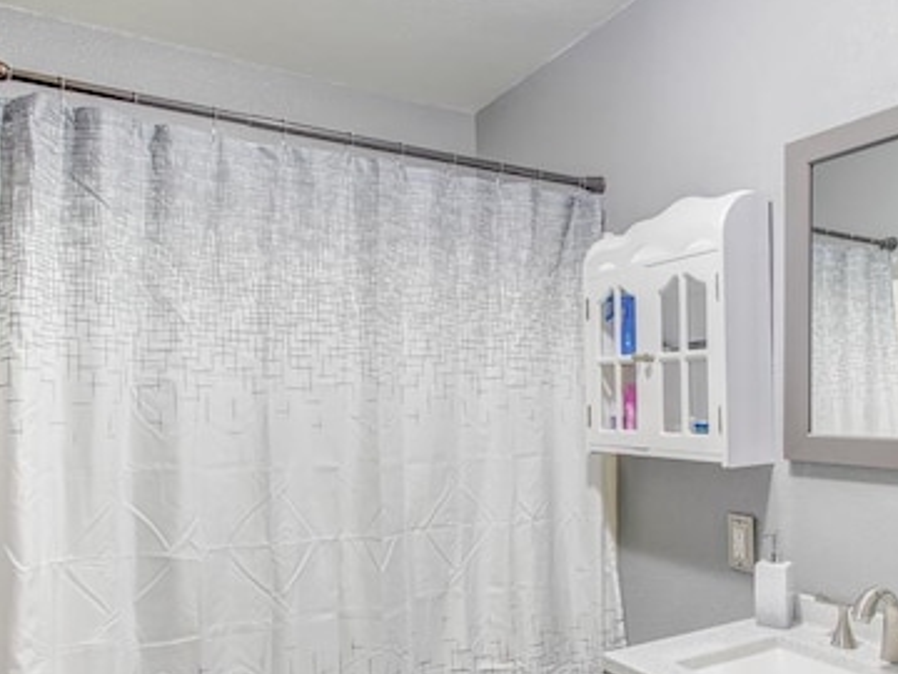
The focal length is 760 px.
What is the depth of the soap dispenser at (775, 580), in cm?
163.4
